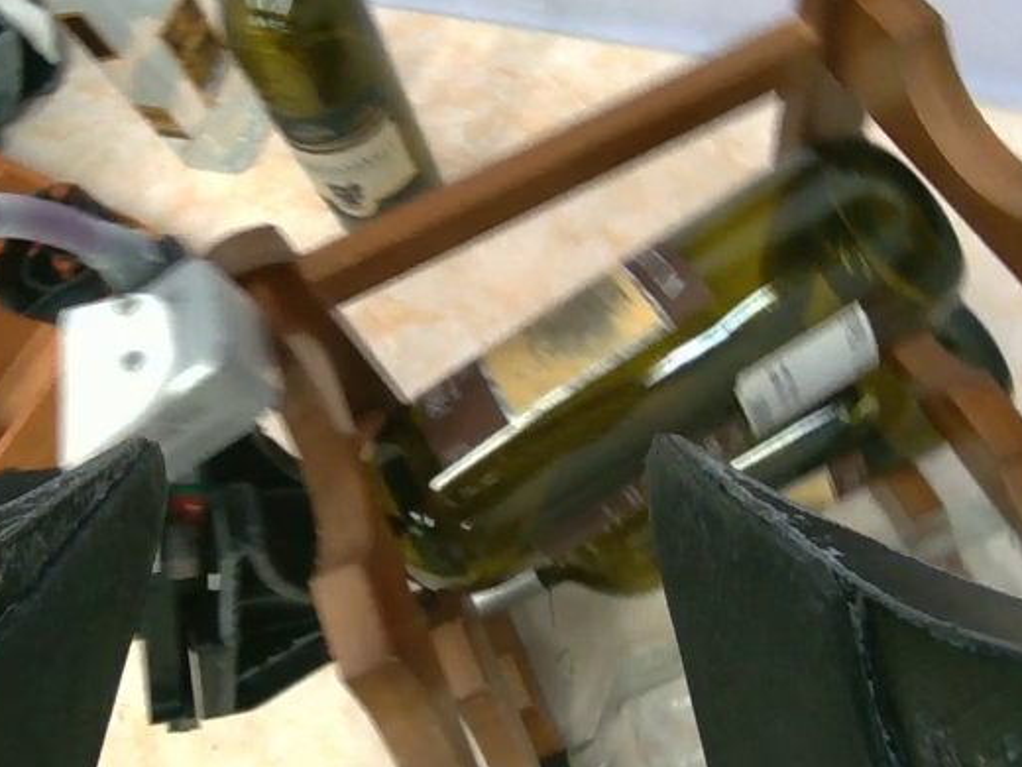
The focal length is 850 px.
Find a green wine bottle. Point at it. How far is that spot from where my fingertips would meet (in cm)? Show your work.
Where the fingertips would meet: at (406, 451), depth: about 14.9 cm
Green wine bottle: at (749, 313), depth: about 28.4 cm
Forward = object depth - fingertip depth = 28.4 - 14.9 = 13.5 cm
Right of the fingertips: about 11.1 cm
Down from the fingertips: about -2.7 cm
Total distance = sqrt(forward^2 + right^2 + down^2) = sqrt(13.5^2 + 11.1^2 + (-2.7)^2) = 17.7 cm
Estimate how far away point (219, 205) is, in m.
0.629
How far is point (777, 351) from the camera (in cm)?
28.5
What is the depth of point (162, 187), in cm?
65.3
